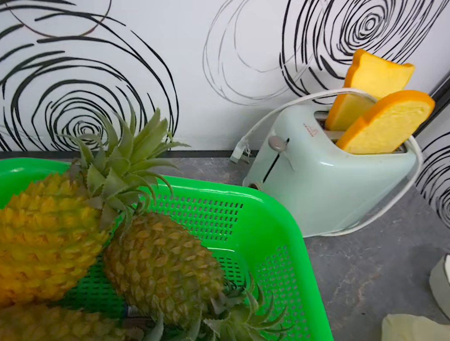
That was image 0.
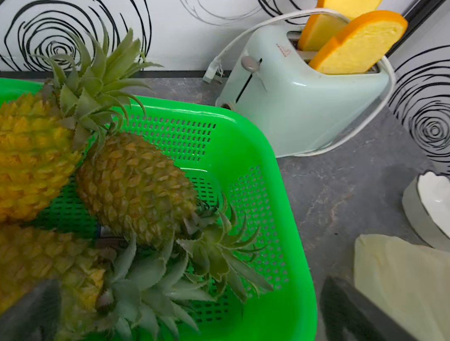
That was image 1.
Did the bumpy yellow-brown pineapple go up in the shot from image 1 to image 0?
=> no
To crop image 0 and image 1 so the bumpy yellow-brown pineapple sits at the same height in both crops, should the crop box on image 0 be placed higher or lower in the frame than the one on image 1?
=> lower
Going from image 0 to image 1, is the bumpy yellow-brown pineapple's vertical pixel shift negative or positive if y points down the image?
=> negative
